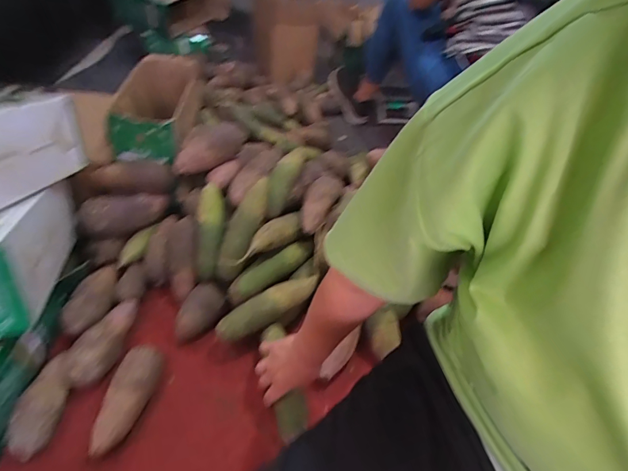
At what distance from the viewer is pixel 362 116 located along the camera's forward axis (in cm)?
146.8

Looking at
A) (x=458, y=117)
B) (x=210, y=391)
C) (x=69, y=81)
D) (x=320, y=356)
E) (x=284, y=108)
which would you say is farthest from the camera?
(x=69, y=81)

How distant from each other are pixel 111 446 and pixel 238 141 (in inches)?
25.48

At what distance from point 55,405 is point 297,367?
1.272ft

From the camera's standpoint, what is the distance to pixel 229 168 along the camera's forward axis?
856 millimetres

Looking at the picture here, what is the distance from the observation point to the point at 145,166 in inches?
32.25

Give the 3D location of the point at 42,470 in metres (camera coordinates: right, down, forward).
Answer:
(-0.389, 0.337, 0.537)

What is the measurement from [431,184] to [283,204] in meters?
0.59

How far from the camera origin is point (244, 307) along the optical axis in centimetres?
67.7

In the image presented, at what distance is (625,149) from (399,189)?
13.2 cm

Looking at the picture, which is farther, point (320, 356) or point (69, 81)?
point (69, 81)

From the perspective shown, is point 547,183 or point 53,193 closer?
point 547,183

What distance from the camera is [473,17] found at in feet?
3.02

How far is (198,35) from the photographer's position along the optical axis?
1.76m

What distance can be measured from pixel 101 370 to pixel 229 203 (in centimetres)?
37.4

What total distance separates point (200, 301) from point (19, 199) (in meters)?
0.33

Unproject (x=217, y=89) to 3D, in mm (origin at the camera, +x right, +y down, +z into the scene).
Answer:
(-361, -548, 1403)

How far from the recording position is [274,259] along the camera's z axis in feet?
2.44

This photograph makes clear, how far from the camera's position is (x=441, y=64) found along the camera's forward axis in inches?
40.51

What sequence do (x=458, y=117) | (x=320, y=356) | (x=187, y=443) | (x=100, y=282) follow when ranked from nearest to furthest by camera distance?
(x=458, y=117) < (x=320, y=356) < (x=187, y=443) < (x=100, y=282)

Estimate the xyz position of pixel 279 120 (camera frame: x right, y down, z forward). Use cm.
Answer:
(-12.1, -40.8, 132.4)

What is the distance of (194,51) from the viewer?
181.7cm

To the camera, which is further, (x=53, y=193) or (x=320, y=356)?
(x=53, y=193)
